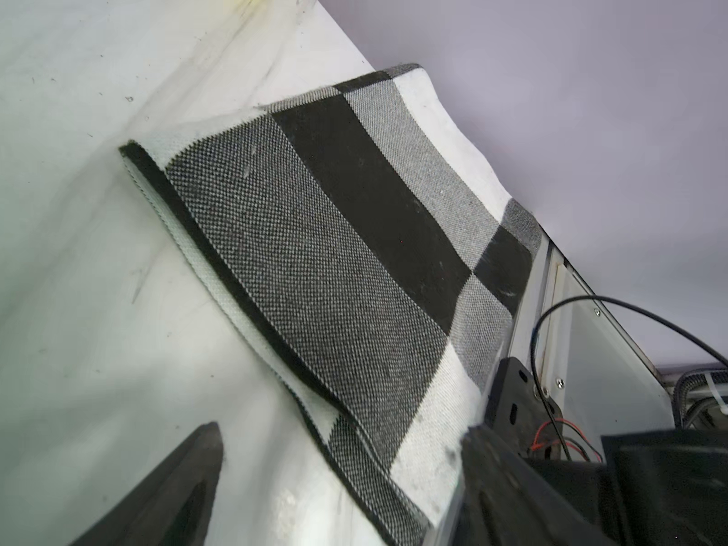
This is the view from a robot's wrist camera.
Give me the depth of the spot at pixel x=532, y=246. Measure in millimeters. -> Roughly 319 mm from the viewpoint.
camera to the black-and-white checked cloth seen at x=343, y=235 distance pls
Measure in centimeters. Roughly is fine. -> Close to 19 cm.
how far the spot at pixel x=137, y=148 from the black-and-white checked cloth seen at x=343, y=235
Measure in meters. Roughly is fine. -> The distance is about 0.11 m.
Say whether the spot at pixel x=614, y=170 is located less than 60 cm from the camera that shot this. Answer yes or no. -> Yes
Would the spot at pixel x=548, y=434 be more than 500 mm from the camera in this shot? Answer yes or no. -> No
